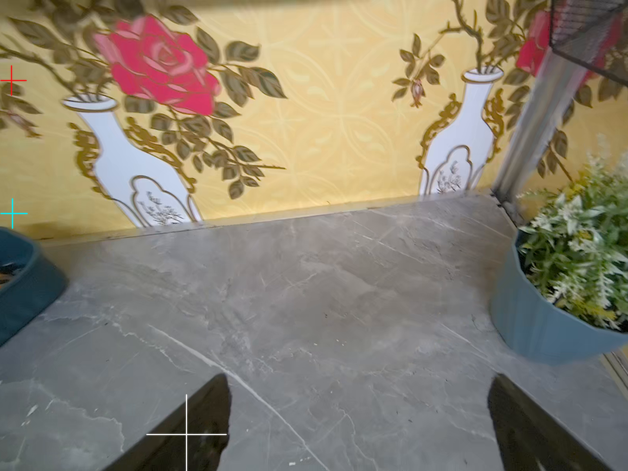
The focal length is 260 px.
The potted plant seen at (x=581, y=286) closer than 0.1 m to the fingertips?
no
